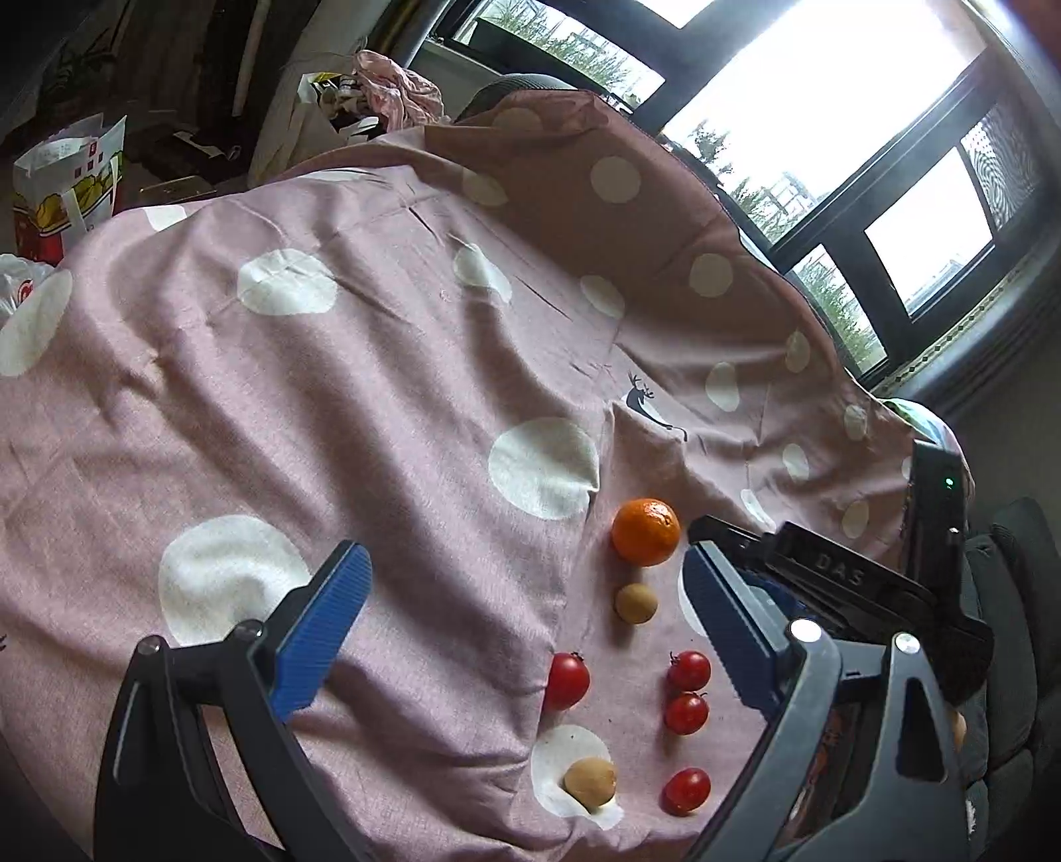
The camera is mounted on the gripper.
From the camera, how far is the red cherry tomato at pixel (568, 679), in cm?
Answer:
16.4
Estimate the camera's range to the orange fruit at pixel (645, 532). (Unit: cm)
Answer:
24.3
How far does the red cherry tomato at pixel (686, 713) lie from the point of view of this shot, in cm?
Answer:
19.3
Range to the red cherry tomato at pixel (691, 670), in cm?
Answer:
21.3
